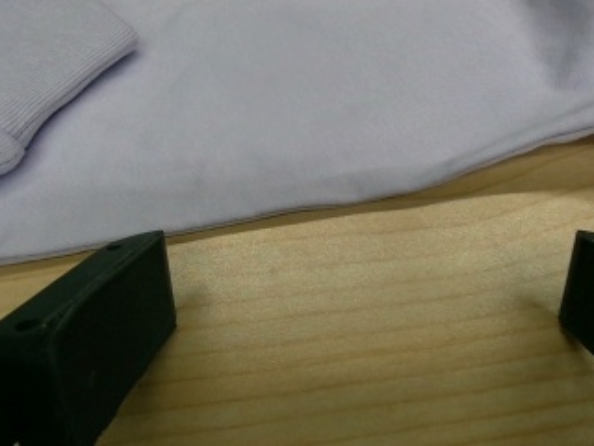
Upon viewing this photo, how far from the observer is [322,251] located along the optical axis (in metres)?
0.101

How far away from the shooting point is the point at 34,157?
0.117 m

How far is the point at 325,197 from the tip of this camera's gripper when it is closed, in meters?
0.018

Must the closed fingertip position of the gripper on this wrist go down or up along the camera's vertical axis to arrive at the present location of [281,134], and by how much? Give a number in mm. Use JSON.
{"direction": "up", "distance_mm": 32}

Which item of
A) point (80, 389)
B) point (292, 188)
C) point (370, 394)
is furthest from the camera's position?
point (292, 188)

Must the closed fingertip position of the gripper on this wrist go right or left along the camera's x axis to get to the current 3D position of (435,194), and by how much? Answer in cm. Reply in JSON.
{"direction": "right", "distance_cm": 1.9}

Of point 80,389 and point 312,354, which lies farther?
point 312,354

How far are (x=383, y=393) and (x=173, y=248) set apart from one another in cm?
6.1

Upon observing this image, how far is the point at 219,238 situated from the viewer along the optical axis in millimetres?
105

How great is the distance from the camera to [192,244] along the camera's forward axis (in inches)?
4.11

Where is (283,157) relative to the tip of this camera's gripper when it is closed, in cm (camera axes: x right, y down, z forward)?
(-2.2, -2.5, 0.1)

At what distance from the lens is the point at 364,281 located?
97mm

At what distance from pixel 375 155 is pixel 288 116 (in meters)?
0.029

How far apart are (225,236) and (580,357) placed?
3.51 inches

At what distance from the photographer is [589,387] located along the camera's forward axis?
0.084 m

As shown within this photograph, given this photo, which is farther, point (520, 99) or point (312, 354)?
point (520, 99)

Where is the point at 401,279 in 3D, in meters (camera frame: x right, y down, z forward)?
(0.026, 0.014, 0.097)

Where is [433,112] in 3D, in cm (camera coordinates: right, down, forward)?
(4.1, -3.3, 11.8)

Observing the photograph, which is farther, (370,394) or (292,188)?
(292,188)

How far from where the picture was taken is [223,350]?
3.64 inches

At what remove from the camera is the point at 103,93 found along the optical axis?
126 millimetres

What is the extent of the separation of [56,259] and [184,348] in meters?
0.041

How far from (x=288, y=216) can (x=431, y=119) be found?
0.052 metres

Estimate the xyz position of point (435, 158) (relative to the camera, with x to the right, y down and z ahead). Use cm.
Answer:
(3.9, -1.8, 11.1)

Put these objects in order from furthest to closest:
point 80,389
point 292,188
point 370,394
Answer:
point 292,188, point 370,394, point 80,389

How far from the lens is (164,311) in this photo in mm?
81

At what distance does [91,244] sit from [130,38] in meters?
0.068
